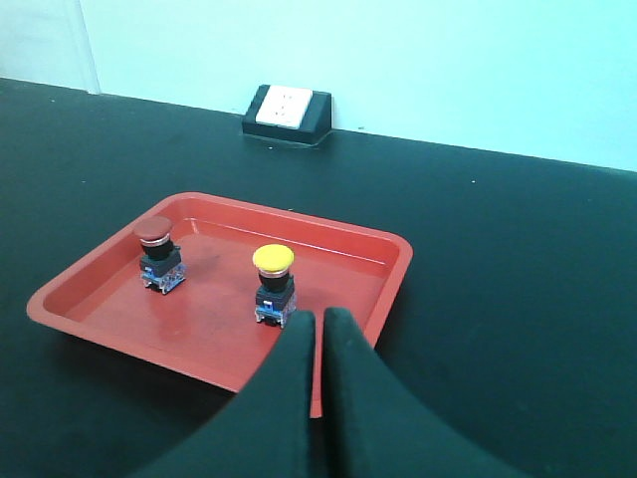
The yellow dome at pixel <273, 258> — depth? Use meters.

Somewhere near 0.453 meters.

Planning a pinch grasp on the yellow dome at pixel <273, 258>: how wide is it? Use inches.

I'd estimate 1.5 inches.

